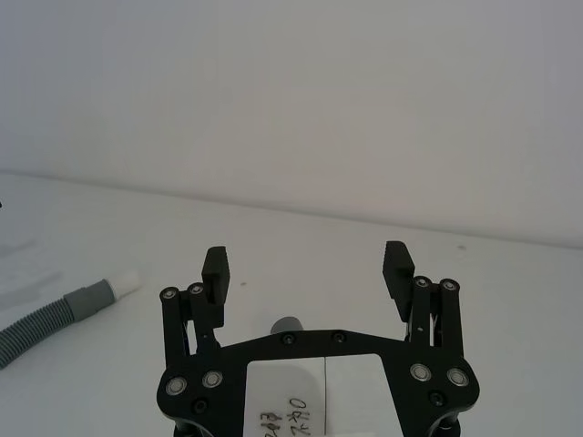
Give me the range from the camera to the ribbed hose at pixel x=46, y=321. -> ~11.8in
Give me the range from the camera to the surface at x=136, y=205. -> ~19.0in
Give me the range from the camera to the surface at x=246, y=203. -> ~20.0in
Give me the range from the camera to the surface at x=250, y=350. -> ~4.6in
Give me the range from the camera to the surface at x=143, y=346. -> ~11.8in
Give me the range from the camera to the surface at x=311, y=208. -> ~19.3in
